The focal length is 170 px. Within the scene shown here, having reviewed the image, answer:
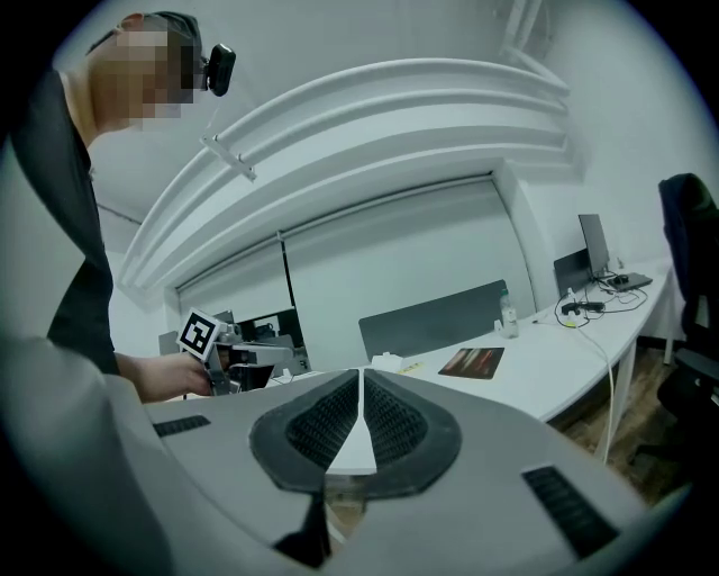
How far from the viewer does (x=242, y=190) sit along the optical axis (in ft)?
3.288

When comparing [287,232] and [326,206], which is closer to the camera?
[326,206]

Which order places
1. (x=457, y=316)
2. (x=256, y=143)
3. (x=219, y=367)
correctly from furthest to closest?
(x=256, y=143), (x=457, y=316), (x=219, y=367)

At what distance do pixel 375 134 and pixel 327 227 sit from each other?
0.721m

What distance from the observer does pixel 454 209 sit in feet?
3.450

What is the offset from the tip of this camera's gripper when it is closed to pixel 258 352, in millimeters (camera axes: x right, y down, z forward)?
(-160, 54, 134)

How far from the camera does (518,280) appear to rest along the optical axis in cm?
94.1

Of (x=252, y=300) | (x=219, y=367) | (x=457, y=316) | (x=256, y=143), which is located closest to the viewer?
(x=219, y=367)

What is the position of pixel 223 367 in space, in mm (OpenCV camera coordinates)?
(-233, 135, 222)

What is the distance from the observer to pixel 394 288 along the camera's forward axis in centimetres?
109.4

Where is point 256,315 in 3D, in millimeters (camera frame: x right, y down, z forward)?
(-875, 237, 1272)

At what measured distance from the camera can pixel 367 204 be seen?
113.3 cm

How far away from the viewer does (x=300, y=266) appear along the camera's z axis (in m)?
1.224

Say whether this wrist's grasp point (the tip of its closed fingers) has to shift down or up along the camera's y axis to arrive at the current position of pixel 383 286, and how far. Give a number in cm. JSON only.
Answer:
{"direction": "up", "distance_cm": 5.9}

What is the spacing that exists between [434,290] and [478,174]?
0.993 metres

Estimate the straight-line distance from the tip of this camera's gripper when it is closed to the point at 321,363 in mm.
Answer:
1195

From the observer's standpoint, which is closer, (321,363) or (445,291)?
(445,291)

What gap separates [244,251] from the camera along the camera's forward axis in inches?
51.17

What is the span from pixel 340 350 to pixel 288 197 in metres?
1.154

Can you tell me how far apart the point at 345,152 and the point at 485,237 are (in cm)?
110.0

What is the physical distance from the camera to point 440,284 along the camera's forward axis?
104.3 centimetres

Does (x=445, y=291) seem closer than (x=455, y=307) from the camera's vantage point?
No

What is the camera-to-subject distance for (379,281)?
1.115 m

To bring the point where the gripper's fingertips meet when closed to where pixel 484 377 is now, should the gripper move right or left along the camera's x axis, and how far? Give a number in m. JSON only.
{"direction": "right", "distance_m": 0.401}

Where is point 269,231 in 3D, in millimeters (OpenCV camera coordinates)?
(-721, -439, 1189)

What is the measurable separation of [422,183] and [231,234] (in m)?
1.517

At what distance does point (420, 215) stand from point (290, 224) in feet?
3.164
